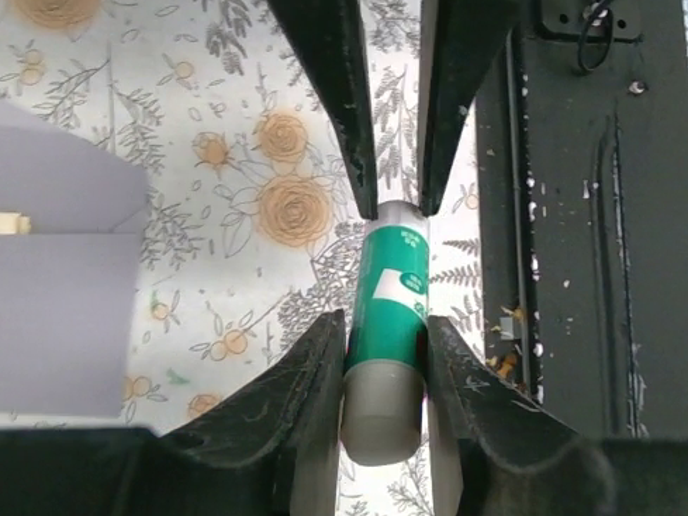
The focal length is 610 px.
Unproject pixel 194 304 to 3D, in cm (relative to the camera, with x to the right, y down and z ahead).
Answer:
(-7.8, 2.5, 32.7)

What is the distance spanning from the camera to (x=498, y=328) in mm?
364

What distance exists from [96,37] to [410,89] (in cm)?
17.4

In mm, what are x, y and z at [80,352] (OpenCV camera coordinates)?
(-132, 48, 318)

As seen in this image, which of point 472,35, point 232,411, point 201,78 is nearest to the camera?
point 232,411

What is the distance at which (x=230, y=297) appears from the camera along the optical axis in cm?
33.0

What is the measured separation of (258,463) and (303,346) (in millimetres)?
61

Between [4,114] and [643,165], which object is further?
[643,165]

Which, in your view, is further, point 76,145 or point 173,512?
point 76,145

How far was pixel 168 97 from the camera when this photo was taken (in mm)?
336

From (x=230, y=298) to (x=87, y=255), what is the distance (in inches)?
2.94

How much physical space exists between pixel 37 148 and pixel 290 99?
0.134 meters

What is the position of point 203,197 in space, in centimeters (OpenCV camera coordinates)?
(-7.5, -3.3, 33.4)

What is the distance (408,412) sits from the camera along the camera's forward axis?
5.05 inches

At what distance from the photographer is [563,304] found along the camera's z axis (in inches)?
13.92

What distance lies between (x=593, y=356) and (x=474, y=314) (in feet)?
0.258

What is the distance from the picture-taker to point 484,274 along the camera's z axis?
35.9 cm

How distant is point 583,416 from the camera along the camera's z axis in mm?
348

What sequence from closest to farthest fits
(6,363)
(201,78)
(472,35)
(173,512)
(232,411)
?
1. (173,512)
2. (232,411)
3. (472,35)
4. (6,363)
5. (201,78)

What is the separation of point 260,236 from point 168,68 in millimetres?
106

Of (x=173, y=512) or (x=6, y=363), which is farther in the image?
(x=6, y=363)

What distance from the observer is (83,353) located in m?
0.318

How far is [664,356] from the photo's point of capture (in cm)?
35.6
